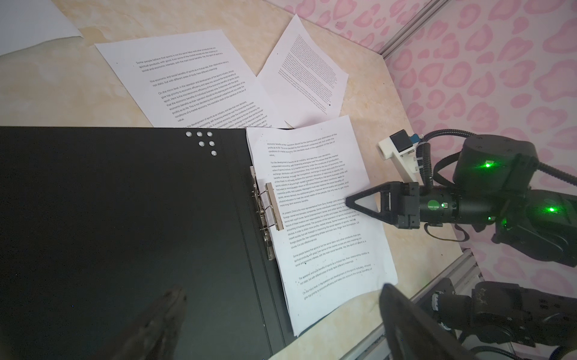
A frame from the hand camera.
Prompt: What forward distance along the gripper's pointing direction separates the fingertips from the silver metal clip at (268, 206)?
A. 0.333 meters
B. 0.194 meters
C. 0.570 meters
Response: B

Prompt: does the gripper's pointing line pass within 0.05 meters of the silver metal clip at (268, 206)
A. Yes
B. No
Response: B

